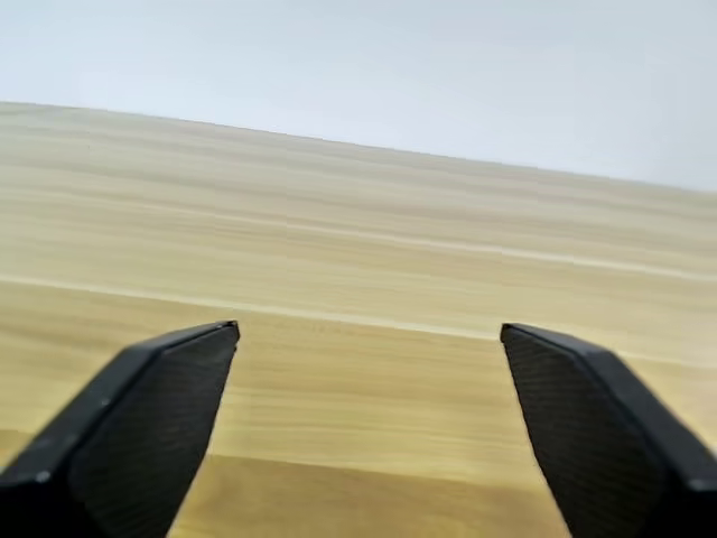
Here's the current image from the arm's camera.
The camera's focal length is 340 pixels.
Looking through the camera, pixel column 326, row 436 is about 5.1 inches away.
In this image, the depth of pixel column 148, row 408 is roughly 2.4 inches.
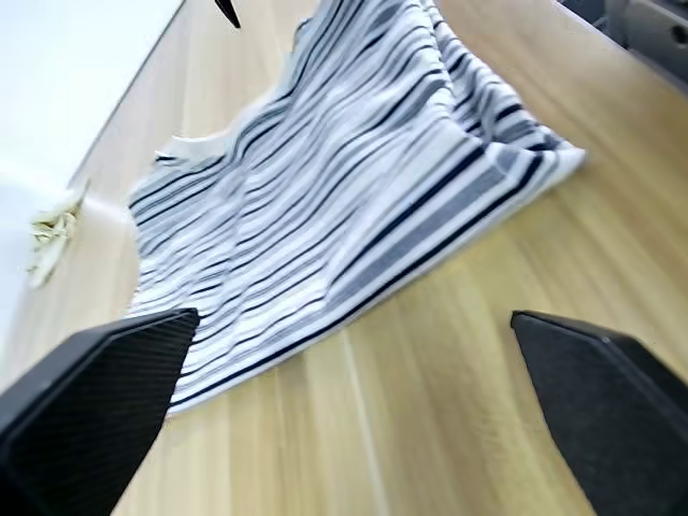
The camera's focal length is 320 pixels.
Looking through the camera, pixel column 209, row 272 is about 8.9 inches away.
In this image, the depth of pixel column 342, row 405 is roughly 5.3 inches.
